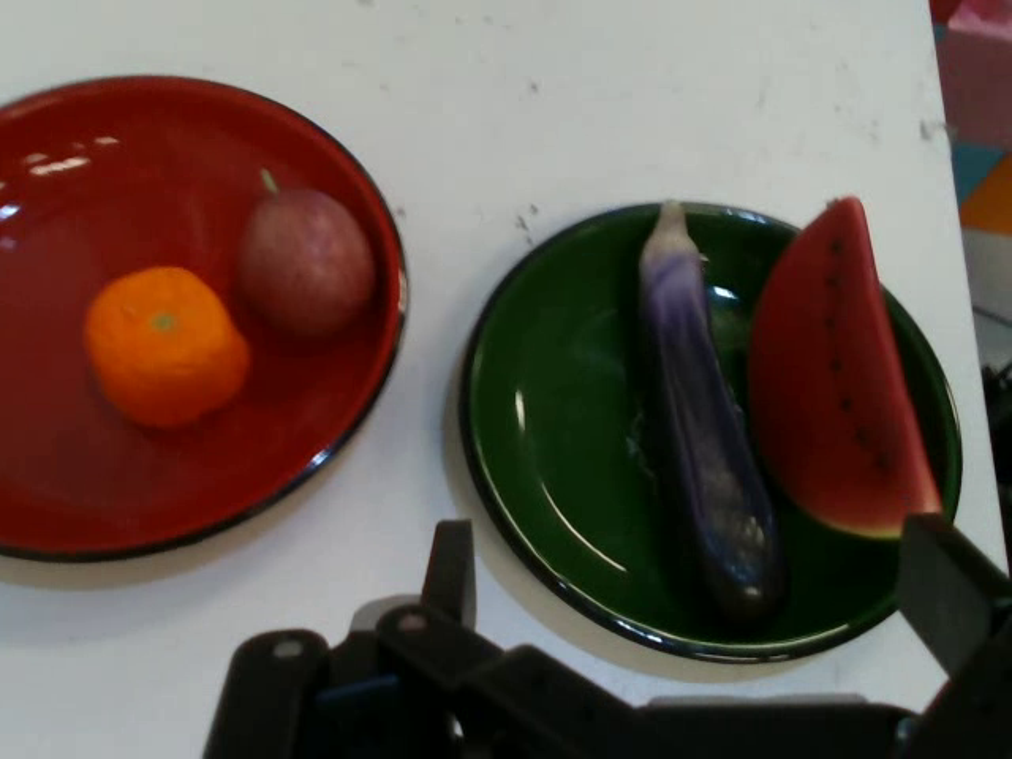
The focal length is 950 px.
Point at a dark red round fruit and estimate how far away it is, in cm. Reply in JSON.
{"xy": [305, 260], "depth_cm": 41.5}
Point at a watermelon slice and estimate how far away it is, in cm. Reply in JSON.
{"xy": [837, 380], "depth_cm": 40.0}
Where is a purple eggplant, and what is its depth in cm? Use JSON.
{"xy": [706, 427], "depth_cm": 41.7}
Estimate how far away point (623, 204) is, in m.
0.518
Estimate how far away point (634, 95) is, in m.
0.556
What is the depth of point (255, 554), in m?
0.409
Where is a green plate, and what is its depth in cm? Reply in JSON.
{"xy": [554, 427], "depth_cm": 44.6}
